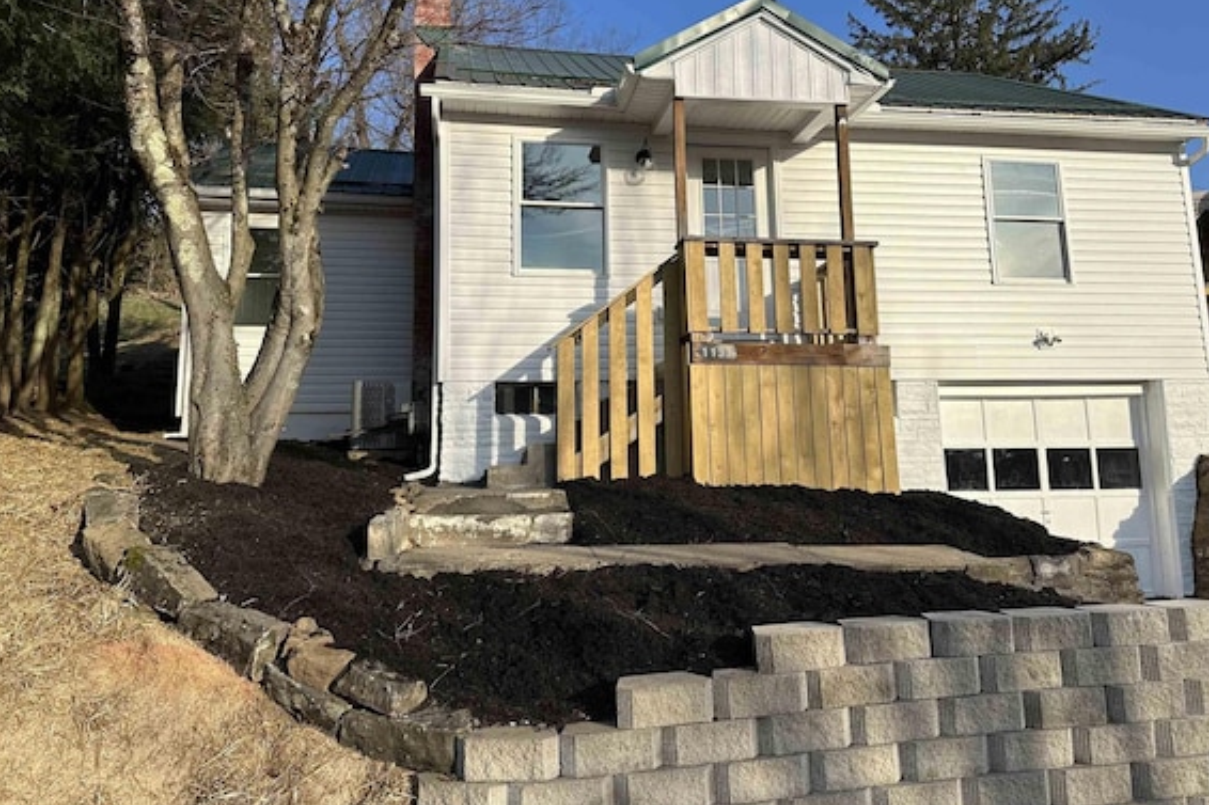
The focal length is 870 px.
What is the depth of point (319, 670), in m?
3.020
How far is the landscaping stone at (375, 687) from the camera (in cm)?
288.2
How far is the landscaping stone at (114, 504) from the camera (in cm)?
415.6
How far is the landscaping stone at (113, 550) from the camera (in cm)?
378.9
